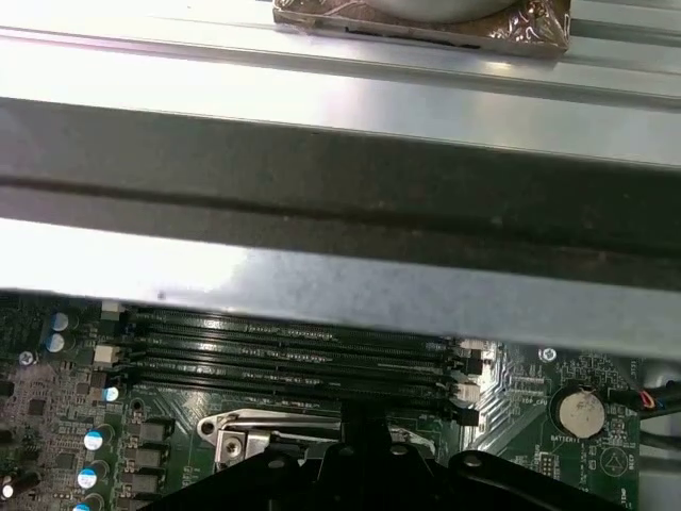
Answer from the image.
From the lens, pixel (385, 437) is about 12.6 cm away.
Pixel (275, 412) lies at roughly 18.2 cm from the camera.
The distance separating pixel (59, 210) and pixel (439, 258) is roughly 3.8 cm.
